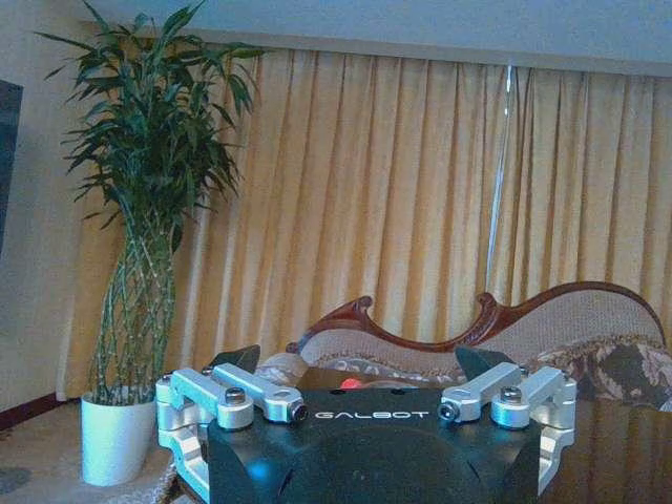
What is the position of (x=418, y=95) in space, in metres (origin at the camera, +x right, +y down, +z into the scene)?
(0.485, -0.986, 2.502)

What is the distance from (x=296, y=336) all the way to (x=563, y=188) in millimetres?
1817

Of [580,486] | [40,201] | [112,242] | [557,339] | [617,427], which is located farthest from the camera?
[112,242]

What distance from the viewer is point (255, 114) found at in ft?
8.291

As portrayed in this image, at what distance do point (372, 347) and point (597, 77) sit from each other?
7.052 feet

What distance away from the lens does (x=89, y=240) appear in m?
2.541

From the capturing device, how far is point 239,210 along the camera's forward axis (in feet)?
8.270

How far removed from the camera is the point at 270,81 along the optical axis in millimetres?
2554

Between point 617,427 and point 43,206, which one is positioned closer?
point 617,427

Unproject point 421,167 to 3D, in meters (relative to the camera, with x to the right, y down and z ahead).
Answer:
(0.498, -0.539, 2.479)

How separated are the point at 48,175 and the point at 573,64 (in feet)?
10.004

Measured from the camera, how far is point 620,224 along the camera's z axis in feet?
7.950

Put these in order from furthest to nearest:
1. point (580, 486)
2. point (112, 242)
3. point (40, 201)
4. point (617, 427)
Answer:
point (112, 242)
point (40, 201)
point (617, 427)
point (580, 486)

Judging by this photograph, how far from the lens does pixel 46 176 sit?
7.403ft

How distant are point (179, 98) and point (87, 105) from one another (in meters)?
0.839

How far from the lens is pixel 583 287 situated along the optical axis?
1882 mm

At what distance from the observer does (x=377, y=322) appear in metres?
2.431

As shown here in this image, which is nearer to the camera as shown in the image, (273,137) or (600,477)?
(600,477)

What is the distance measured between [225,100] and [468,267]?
1784 millimetres

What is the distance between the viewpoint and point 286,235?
249.9cm

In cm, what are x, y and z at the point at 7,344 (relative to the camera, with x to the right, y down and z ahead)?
(-170.4, 45.2, 210.9)

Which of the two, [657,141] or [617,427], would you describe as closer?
[617,427]

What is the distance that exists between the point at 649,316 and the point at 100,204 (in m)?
3.006
